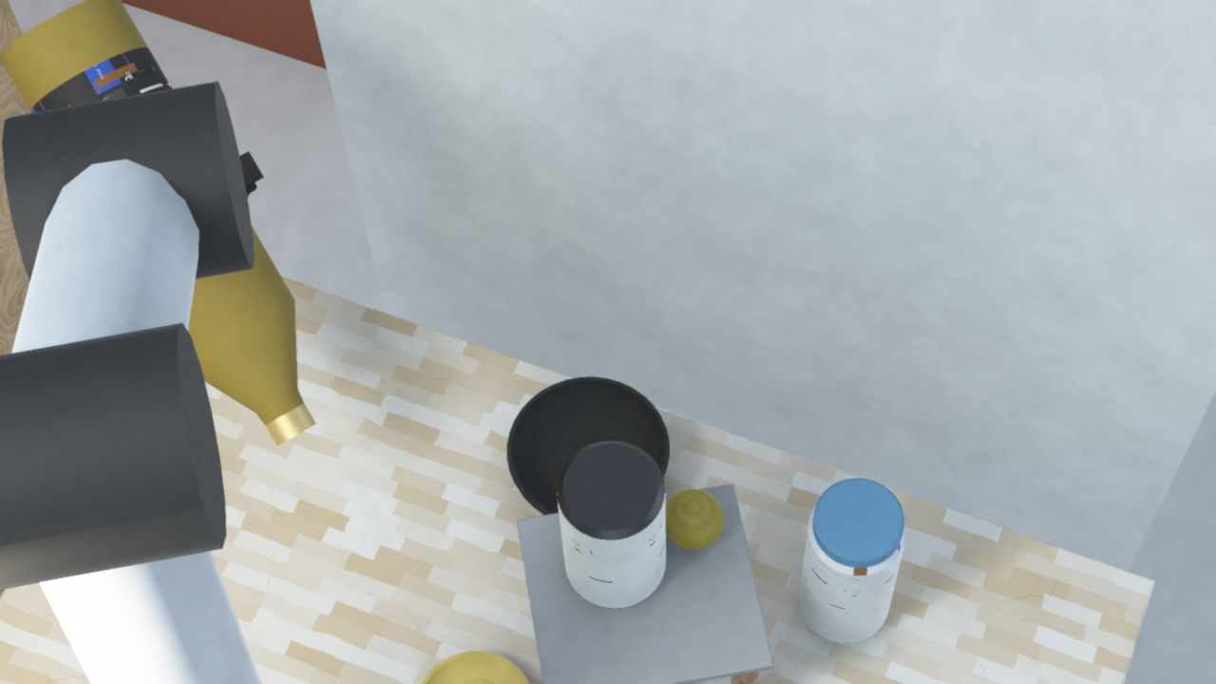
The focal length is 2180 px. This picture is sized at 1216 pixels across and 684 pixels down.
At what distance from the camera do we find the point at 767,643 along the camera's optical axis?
140.1 cm

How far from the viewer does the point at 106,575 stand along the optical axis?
37.33 inches

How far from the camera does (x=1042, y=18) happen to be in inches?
56.11

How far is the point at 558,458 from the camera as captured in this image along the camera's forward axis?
158.3cm

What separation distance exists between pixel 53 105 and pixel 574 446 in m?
0.443

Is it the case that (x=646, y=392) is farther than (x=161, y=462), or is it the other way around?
(x=646, y=392)

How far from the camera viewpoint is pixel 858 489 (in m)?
1.406

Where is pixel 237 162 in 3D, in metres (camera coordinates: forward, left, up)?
(1.157, 0.197, 0.095)

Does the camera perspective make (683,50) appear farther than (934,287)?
No

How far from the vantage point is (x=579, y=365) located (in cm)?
214.6

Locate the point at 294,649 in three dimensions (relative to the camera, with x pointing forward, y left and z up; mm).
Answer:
(1523, 220, -215)

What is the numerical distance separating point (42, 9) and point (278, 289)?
59.74 inches

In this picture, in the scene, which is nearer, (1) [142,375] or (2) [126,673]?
(1) [142,375]

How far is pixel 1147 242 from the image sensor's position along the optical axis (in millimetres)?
1595

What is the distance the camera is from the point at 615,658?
1.399 m

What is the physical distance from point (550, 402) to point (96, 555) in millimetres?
691

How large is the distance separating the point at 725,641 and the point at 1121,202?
445mm
